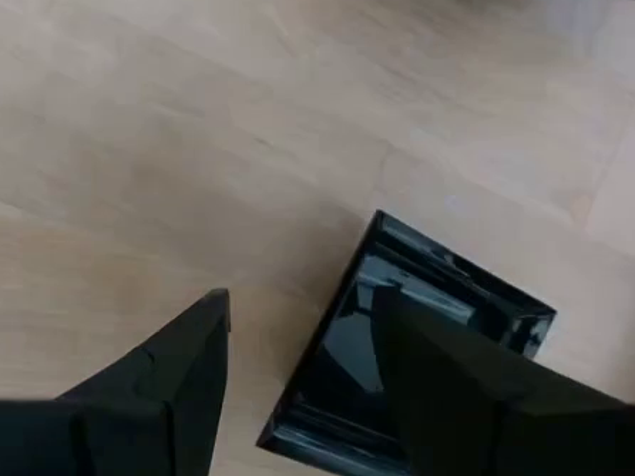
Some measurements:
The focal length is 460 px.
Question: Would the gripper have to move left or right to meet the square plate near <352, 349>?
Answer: Right

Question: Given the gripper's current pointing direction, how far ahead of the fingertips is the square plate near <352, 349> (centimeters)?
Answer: Roughly 1.3cm

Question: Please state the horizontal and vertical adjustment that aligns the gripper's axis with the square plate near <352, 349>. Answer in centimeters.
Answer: 1.8cm right, 2.2cm down

